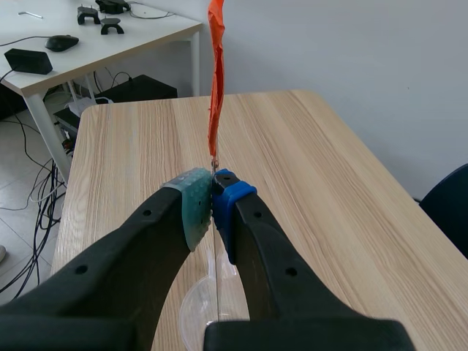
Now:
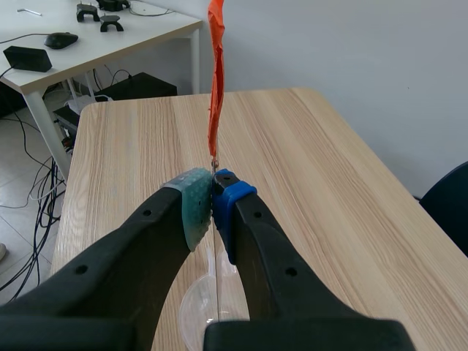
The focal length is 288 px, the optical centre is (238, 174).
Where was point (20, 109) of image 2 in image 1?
[20, 111]
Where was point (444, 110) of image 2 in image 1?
[443, 112]
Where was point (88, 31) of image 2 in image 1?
[88, 33]
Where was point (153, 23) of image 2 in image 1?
[154, 25]
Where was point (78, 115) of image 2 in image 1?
[79, 117]
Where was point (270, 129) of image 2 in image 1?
[270, 131]
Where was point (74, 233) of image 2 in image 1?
[74, 235]
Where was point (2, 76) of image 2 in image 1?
[3, 78]
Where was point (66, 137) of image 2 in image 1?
[67, 139]
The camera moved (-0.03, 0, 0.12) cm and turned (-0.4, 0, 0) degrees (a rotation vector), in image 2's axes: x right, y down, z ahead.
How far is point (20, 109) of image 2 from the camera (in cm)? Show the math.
In image 1: (20, 111)
Lens distortion: too large to triangulate
Depth by eye: about 199.8 cm
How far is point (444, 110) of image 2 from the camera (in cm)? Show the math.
In image 1: (443, 112)
Lens distortion: small
Without the rotation = (443, 112) rotated by (0.4, 0, 0) degrees = (443, 110)
Shift in x = 443 - 444 = -1 px, too small to triangulate
Depth by eye: about 80.6 cm
